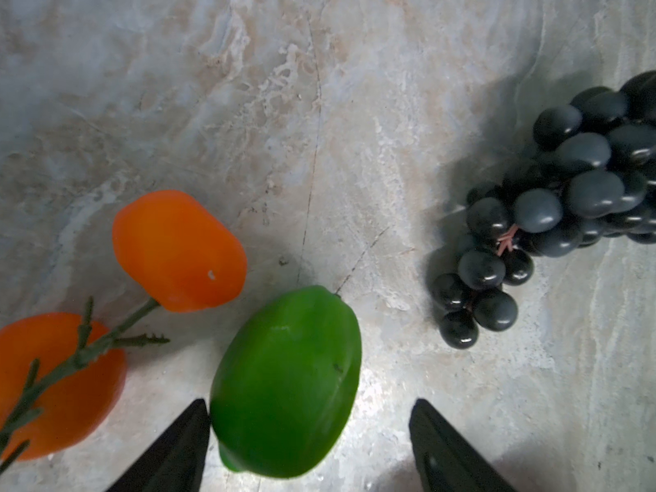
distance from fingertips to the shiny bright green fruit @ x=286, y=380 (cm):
1.9
